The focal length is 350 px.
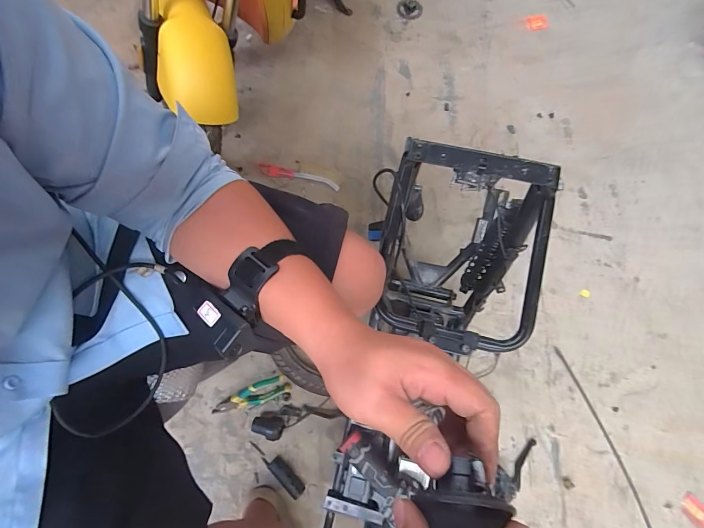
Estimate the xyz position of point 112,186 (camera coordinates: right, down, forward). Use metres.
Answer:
(-0.193, -0.063, 0.281)

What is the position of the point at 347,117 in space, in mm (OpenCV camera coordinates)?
(-12, -431, 1023)

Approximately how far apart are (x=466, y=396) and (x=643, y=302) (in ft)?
3.351

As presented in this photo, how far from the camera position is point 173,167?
0.294 m

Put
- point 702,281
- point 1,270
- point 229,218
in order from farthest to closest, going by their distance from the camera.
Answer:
point 702,281 → point 229,218 → point 1,270

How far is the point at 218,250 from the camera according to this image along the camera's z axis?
12.36 inches

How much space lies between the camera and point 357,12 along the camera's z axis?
110.4 cm

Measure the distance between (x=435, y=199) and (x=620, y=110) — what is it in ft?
2.154

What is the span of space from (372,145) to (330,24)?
42.0cm

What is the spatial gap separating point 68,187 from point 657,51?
166.5 centimetres

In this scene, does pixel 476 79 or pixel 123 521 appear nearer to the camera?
pixel 123 521

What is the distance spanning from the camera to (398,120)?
1.036m

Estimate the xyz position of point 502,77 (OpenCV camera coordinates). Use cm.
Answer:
(46.8, -58.0, 108.9)

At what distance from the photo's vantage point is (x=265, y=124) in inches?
39.90

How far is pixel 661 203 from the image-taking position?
1018 mm

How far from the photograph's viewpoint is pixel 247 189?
343mm

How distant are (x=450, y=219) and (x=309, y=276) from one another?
77.0 centimetres

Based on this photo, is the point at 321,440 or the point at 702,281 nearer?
the point at 321,440

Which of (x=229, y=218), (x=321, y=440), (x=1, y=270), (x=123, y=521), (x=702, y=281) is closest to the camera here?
(x=1, y=270)

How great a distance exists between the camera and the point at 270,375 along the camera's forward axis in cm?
87.5

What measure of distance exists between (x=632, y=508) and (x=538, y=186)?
85.1cm

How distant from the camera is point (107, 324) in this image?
0.367 metres

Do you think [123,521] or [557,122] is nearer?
[123,521]
